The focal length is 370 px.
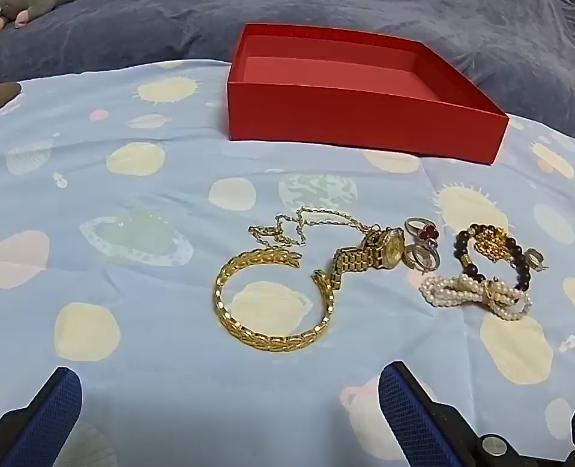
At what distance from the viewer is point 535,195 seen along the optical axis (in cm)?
28.9

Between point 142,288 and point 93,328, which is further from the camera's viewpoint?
point 142,288

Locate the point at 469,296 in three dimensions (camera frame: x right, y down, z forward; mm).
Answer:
(101, 32, 186)

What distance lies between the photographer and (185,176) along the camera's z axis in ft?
0.81

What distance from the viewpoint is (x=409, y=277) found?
0.20 m

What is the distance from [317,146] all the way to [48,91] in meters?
0.34

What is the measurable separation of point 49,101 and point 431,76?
1.514 ft

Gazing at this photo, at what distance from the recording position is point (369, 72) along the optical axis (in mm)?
446

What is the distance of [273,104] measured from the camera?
0.885 feet

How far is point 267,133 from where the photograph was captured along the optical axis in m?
0.29

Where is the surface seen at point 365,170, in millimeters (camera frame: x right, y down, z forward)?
(59, -48, 273)

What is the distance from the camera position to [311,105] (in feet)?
0.89

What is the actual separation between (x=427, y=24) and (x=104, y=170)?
2.967ft

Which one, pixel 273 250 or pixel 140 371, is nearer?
pixel 140 371

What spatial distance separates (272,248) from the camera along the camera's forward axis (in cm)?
20.4

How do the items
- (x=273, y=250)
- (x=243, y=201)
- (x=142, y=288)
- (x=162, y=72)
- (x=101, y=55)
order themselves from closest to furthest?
(x=142, y=288), (x=273, y=250), (x=243, y=201), (x=162, y=72), (x=101, y=55)

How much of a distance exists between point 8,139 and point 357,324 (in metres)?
0.35

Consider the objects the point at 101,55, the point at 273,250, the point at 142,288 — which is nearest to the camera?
the point at 142,288

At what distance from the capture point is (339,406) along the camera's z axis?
0.14 metres

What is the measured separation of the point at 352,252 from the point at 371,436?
97mm

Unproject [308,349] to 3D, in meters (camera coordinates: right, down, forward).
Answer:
(0.010, 0.052, 0.163)

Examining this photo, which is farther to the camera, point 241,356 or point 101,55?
point 101,55

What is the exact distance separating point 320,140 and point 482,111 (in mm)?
142
